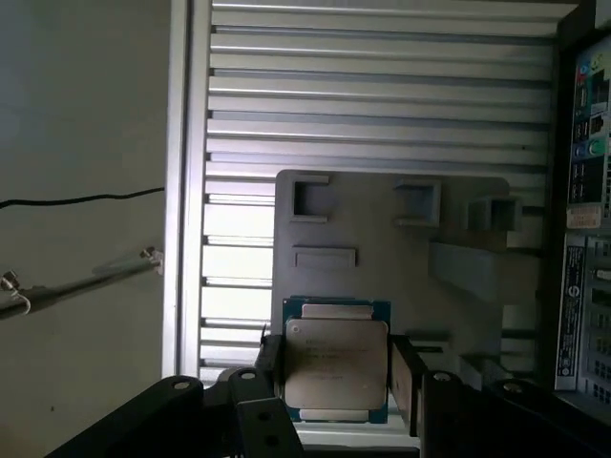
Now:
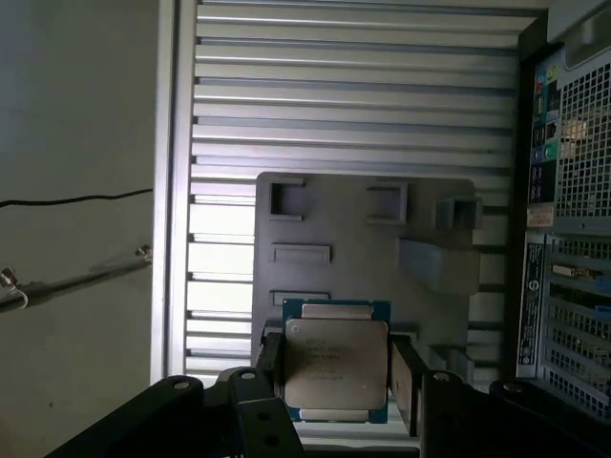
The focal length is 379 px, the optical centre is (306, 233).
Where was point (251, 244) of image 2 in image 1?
[270, 247]
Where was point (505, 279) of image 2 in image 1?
[539, 284]
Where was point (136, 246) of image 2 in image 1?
[141, 247]
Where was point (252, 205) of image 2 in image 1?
[271, 205]
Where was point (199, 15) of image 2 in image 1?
[214, 3]
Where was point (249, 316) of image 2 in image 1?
[268, 323]
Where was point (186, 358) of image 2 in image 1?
[200, 368]
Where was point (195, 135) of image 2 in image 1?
[210, 130]
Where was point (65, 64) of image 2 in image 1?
[67, 62]
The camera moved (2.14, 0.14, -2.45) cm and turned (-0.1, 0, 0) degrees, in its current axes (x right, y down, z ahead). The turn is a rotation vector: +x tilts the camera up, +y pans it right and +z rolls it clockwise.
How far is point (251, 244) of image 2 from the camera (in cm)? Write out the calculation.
Match in image 1: (270, 247)
Lens distortion: small
Corrected for the turn = (270, 247) rotated by (0.1, 0, 0) degrees = (270, 246)
Disparity in x = 270 - 251 = 19 px
Pixels from centre = 270 - 306 = -36 px
Depth = (focal length × move right - pixels from centre × move ahead) / disparity = (379 × 2.14 - (-36) × (-2.45)) / 19 = (811.06 - 88.2) / 19 = 722.86 / 19 = 38.0 cm
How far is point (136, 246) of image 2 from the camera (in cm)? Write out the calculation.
Match in image 1: (141, 247)
Lens distortion: small
Corrected for the turn = (141, 247) rotated by (0.1, 0, 0) degrees = (141, 246)
Disparity in x = 141 - 136 = 5 px, too small to triangulate
Estimated depth ≈ 121.6 cm
